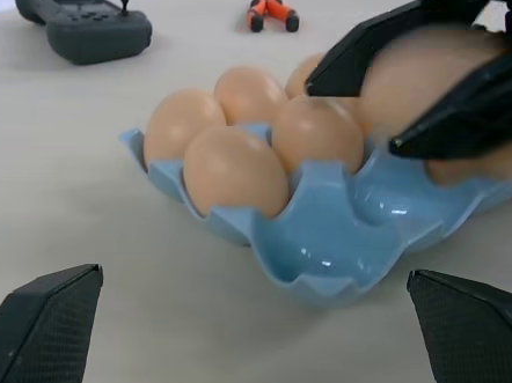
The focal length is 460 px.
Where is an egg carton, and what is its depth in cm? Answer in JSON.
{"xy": [346, 226], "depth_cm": 15.7}
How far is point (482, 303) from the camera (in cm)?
7.6
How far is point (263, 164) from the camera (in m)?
0.158
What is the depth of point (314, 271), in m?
0.158
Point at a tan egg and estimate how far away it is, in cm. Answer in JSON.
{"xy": [233, 170], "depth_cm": 15.5}
